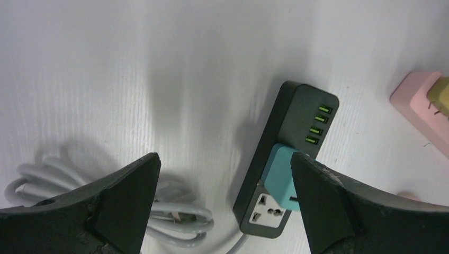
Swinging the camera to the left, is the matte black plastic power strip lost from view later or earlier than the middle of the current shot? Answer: earlier
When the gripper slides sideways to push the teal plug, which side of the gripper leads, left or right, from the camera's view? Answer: right
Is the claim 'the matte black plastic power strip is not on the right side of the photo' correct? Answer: no
